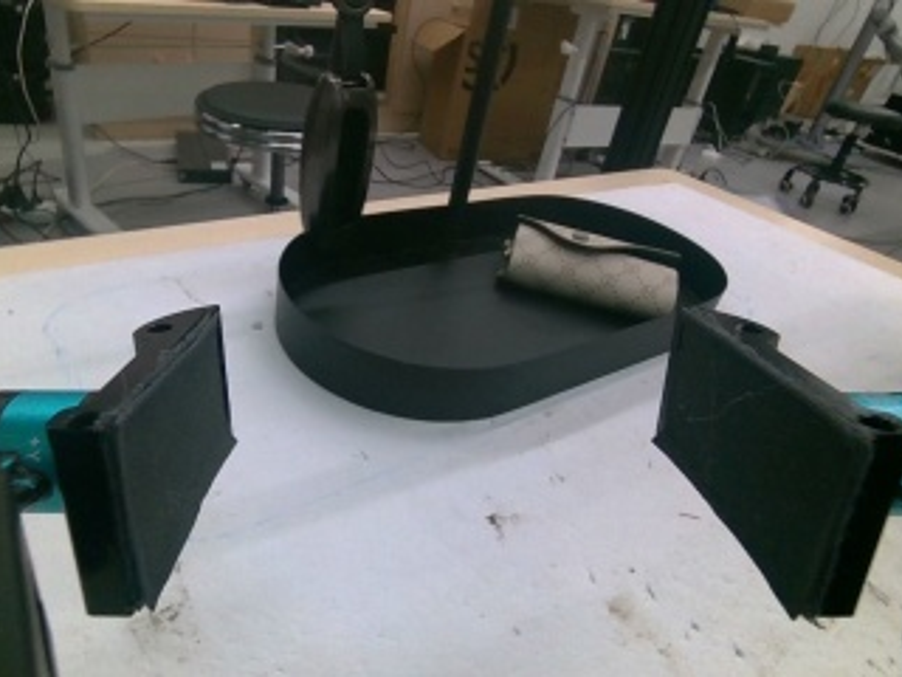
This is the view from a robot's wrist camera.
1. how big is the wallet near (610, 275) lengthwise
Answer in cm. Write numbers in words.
eleven centimetres
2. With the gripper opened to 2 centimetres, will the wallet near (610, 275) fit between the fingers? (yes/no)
no
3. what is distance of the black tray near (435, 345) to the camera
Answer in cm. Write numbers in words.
thirty-two centimetres
